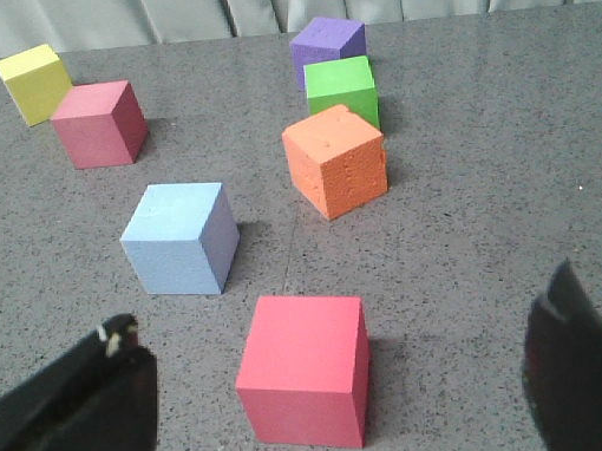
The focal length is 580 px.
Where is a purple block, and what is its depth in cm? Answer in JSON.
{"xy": [328, 38], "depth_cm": 59.4}
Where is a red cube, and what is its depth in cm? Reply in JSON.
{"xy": [301, 386], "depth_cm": 29.9}
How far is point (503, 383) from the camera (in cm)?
34.9
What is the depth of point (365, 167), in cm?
46.3
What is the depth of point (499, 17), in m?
0.705
